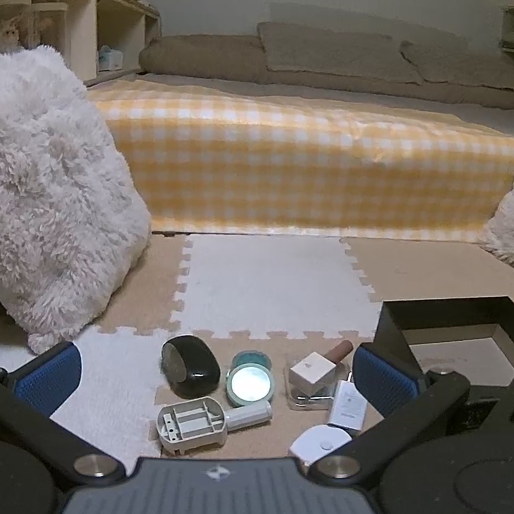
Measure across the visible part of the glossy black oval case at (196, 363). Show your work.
Real size ~ 5.7 cm
Edges: (166, 379), (213, 354)
Apparent size = sqrt((213 - 166)**2 + (379 - 354)**2) = 53 px
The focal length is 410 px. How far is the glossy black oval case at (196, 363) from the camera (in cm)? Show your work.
Depth = focal length * real size / apparent size = 410 * 5.7 / 53 = 44.1 cm
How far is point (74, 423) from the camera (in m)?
0.36
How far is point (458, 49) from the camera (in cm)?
182.3
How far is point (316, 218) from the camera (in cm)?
74.7
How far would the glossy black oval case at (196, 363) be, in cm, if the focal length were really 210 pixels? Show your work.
Depth = focal length * real size / apparent size = 210 * 5.7 / 53 = 22.6 cm
